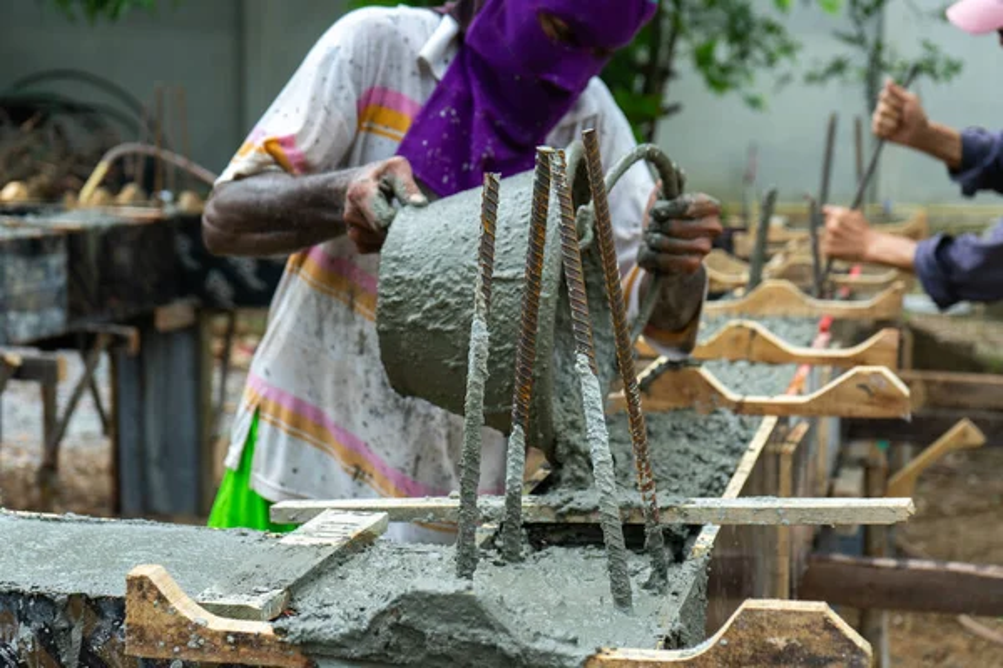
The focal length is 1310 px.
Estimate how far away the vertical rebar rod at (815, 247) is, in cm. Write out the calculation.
Edge pixels: (813, 198), (819, 298)
Real span: about 37.1 cm
Span in the image = sqrt((819 - 813)^2 + (298 - 198)^2) = 100 px
Depth = focal length * real span / span in the image = 1310 * 37.1 / 100 = 486.0 cm
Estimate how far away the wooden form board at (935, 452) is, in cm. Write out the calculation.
Edge pixels: (884, 494), (978, 428)
Real span: about 41.9 cm
Span in the image = sqrt((978 - 884)^2 + (494 - 428)^2) = 115 px
Depth = focal length * real span / span in the image = 1310 * 41.9 / 115 = 477.3 cm
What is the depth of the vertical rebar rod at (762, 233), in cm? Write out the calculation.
Edge pixels: (770, 189), (753, 288)
Real span: about 32.4 cm
Span in the image = sqrt((770 - 753)^2 + (288 - 189)^2) = 100 px
Depth = focal length * real span / span in the image = 1310 * 32.4 / 100 = 424.4 cm
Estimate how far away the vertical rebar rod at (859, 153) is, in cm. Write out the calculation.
Edge pixels: (857, 115), (859, 180)
Real span: about 29.4 cm
Span in the image = sqrt((859 - 857)^2 + (180 - 115)^2) = 65 px
Depth = focal length * real span / span in the image = 1310 * 29.4 / 65 = 592.5 cm
